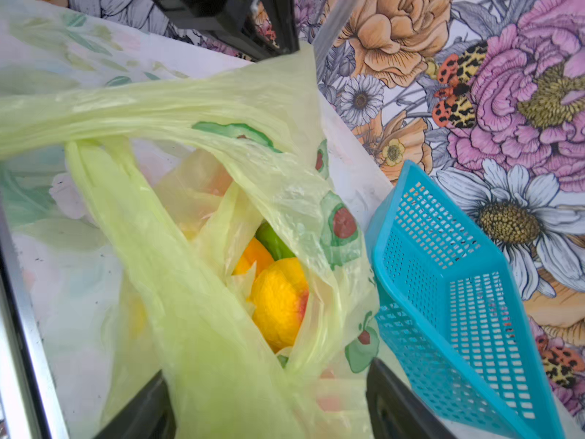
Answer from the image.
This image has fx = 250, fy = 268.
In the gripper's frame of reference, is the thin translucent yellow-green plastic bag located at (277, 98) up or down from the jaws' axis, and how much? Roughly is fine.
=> Move 0.09 meters up.
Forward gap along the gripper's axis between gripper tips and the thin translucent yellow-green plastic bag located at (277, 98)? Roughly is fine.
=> I'd say 0.13 meters.
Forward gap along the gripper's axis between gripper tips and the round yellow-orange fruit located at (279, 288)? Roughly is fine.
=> I'd say 0.08 meters.
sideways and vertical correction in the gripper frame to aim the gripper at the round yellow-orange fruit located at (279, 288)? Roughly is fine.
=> Move 0.01 meters right and 0.03 meters down.
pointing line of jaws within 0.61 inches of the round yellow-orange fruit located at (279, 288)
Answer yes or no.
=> No
